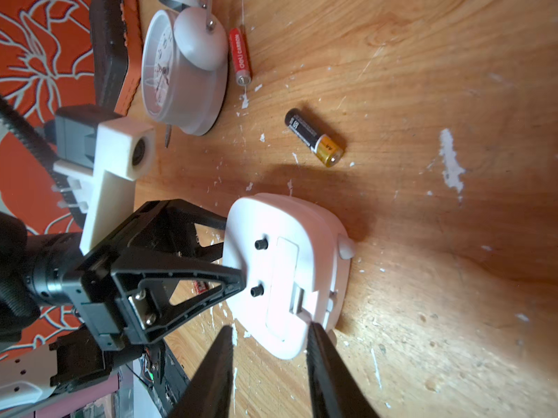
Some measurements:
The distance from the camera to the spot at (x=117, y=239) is 16 centimeters.
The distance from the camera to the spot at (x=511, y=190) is 10 centimeters.
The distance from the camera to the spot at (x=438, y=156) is 12 centimeters.
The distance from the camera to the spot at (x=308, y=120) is 16 centimeters.
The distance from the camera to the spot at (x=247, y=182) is 22 centimeters.
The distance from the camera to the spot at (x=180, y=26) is 19 centimeters.
